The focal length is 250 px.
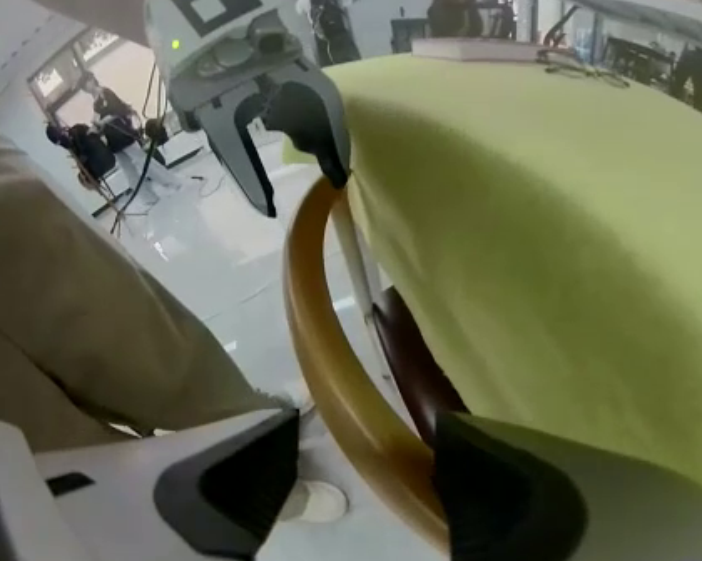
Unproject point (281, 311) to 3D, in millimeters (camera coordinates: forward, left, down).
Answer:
(1098, 308, 136)

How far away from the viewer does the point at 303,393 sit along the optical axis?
2.723 feet

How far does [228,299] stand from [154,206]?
2030 millimetres

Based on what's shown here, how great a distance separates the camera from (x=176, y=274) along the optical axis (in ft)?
4.849

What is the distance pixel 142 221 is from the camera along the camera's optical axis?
216.1 centimetres

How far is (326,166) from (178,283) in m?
1.625

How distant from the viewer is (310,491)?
2.010 ft

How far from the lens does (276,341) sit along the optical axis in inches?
39.57

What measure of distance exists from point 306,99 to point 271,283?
3.648 feet

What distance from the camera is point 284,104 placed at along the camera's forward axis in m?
0.192

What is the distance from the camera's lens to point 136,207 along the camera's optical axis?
2199 mm

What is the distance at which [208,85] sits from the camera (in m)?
0.139

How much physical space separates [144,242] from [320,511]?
7.756 ft

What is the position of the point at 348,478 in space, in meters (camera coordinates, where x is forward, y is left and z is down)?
(0.627, 0.012, 0.583)

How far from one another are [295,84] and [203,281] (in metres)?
1.463

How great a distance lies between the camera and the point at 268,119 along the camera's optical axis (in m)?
0.223

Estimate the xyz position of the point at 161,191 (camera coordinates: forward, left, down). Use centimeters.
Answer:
(232.7, 205.4, -98.0)
